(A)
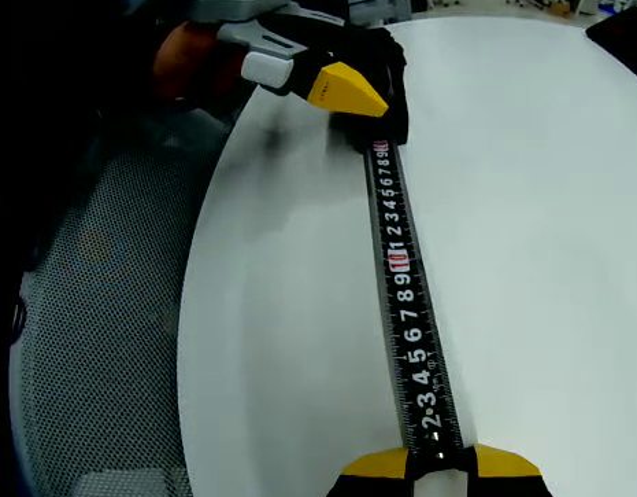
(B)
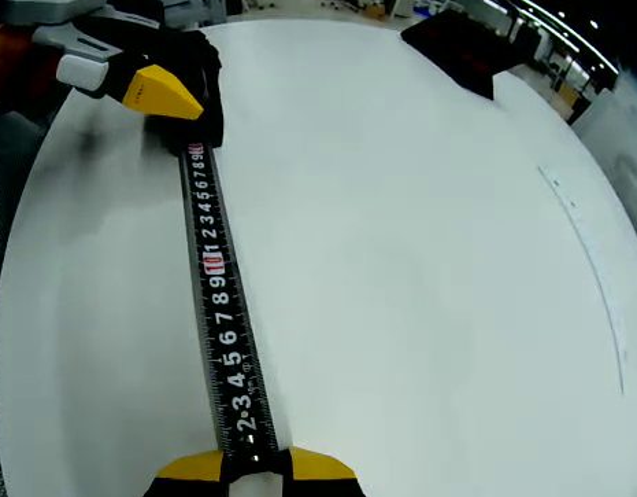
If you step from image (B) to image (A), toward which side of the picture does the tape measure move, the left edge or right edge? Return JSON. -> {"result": "right edge"}
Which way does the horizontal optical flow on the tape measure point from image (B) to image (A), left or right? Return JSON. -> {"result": "right"}
